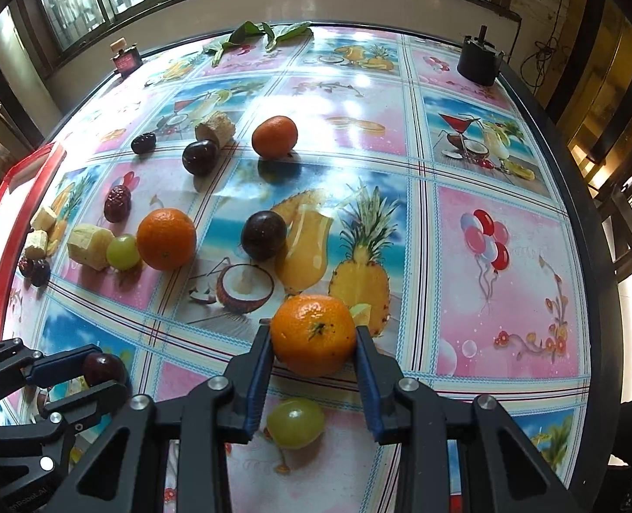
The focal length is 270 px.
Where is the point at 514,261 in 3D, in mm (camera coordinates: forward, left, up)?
(144, -133, -2)

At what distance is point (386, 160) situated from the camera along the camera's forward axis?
0.184 m

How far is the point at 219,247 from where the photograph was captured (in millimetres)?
157

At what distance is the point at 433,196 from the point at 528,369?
13.1 cm

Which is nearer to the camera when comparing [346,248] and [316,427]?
[316,427]

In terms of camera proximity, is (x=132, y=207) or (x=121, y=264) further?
(x=132, y=207)

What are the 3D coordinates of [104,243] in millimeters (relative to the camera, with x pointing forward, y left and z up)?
(145, 149, 11)

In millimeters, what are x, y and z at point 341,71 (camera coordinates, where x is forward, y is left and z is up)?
(256, -30, 216)

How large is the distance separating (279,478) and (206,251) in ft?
0.447

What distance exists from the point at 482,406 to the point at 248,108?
0.905ft

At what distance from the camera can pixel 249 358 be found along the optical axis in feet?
0.300

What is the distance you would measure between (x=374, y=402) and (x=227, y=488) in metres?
0.050

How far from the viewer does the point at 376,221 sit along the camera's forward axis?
161mm

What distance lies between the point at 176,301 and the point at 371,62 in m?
0.338

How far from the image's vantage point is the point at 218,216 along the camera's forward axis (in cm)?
16.8

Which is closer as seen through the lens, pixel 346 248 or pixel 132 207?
pixel 346 248

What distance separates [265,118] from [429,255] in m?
0.180

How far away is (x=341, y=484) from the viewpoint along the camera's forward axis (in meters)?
0.096

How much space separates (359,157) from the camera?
7.32 inches

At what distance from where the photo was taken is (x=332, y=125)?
205 millimetres

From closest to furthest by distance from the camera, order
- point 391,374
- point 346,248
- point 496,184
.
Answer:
point 391,374, point 346,248, point 496,184

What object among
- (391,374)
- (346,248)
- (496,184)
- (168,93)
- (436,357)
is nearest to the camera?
(391,374)

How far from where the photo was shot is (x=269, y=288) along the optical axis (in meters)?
0.144
